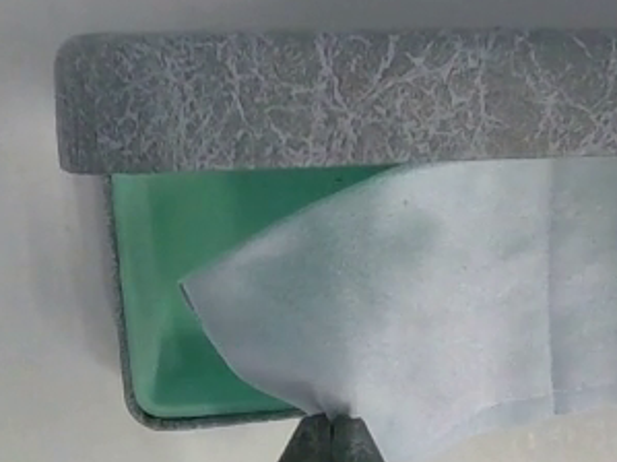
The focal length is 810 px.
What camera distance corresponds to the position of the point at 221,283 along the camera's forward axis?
144 mm

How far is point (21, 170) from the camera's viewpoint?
17.8 centimetres

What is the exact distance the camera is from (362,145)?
0.340 ft

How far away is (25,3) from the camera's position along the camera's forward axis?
17.3 cm

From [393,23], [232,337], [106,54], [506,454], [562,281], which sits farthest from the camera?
[506,454]

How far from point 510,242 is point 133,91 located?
0.291 feet

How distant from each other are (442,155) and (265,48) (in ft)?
0.09

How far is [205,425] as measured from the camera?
0.19 meters

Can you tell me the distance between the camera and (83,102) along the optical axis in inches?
3.89

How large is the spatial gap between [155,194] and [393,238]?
58 mm

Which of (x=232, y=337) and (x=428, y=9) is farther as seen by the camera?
(x=428, y=9)

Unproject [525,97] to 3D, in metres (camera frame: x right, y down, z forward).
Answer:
(0.029, -0.017, 0.108)

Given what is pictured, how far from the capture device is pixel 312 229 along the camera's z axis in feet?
0.48

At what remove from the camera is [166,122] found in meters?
0.10

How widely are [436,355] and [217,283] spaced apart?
1.83 inches

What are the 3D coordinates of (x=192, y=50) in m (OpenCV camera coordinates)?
(-0.014, -0.021, 0.100)

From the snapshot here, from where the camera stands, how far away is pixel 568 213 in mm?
163

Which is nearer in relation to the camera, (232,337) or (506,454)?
(232,337)

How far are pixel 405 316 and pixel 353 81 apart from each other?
0.208 ft

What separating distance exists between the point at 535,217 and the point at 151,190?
3.24 inches

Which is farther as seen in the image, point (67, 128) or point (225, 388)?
point (225, 388)

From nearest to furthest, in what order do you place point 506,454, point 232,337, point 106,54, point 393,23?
point 106,54 < point 232,337 < point 393,23 < point 506,454

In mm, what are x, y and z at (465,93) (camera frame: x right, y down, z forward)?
(20, -17, 106)
